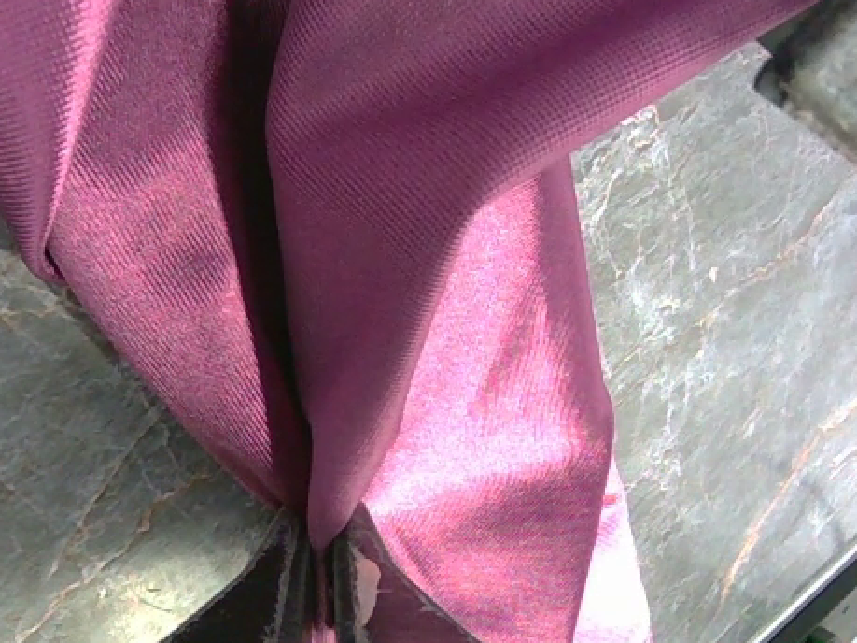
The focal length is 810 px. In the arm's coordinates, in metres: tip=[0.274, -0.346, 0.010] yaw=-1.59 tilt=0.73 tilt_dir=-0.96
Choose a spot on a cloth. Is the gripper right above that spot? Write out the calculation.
Cloth: at (269, 141)
Going straight down, the gripper lands at: (306, 509)
Offset right in the image: about -0.011 m
Offset up in the image: about 0.069 m
Image right, in the arm's axes = (cos(yaw), sin(yaw)) = (cos(-1.59), sin(-1.59)) = (-0.019, -1.000)
Image up, in the arm's axes = (-sin(yaw), cos(yaw)) = (1.000, -0.019)
Move = offset right * image right + offset up * image up = -0.011 * (-0.019, -1.000) + 0.069 * (1.000, -0.019) = (0.069, 0.010) m
Goal = tip + move = (0.274, -0.346) + (0.069, 0.010) = (0.343, -0.336) m
Distance to move = sqrt(0.069^2 + 0.010^2) = 0.070 m
Lined up (within 0.02 m)? 0.070 >= 0.02, so no
